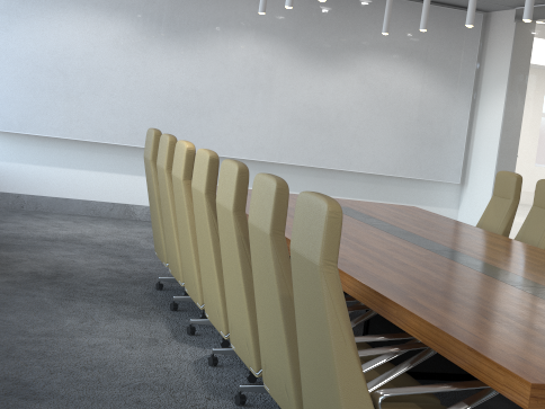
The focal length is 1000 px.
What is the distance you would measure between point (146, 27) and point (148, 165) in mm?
4687

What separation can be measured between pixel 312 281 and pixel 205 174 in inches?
90.8

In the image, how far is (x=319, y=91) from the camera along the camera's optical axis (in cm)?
1359

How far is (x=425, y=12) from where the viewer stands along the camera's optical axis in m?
9.26

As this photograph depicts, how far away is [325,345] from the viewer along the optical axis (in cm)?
398

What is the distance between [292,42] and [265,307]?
8.86 meters

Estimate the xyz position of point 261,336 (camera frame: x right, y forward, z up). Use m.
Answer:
(-0.05, 5.15, -0.67)

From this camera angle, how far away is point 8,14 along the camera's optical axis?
12.5 m

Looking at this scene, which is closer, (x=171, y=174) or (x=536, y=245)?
(x=171, y=174)

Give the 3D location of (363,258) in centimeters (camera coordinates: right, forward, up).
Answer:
(55, 604, -33)

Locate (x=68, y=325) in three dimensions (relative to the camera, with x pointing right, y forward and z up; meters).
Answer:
(-1.44, 7.29, -0.85)

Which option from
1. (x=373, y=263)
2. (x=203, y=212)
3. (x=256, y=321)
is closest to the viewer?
(x=256, y=321)

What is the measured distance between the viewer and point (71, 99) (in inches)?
503

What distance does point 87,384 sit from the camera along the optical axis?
5.93 metres

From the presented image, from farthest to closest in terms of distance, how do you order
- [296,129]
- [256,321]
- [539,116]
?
[296,129] > [539,116] > [256,321]

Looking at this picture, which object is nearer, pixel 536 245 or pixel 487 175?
pixel 536 245

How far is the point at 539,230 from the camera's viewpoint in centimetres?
879

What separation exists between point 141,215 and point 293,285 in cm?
923

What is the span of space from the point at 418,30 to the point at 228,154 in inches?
126

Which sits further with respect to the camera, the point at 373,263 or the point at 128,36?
the point at 128,36

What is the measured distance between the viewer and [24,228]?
11511mm

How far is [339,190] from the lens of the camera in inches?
554

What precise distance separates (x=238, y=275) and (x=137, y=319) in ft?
7.87
